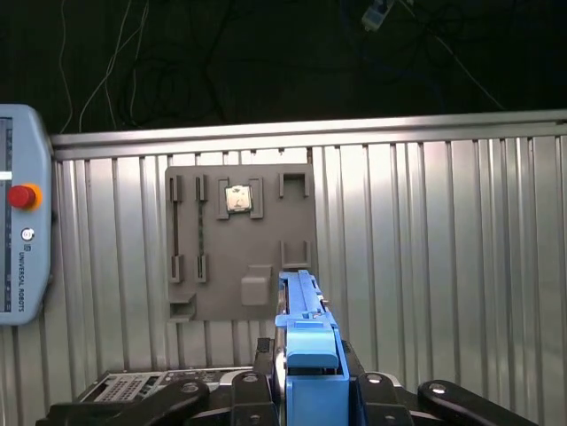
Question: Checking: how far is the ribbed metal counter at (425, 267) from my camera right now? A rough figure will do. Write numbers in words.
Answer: fifty centimetres

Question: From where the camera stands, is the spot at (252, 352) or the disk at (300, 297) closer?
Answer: the disk at (300, 297)

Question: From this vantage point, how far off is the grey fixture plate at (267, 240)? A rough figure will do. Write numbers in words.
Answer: forty-nine centimetres

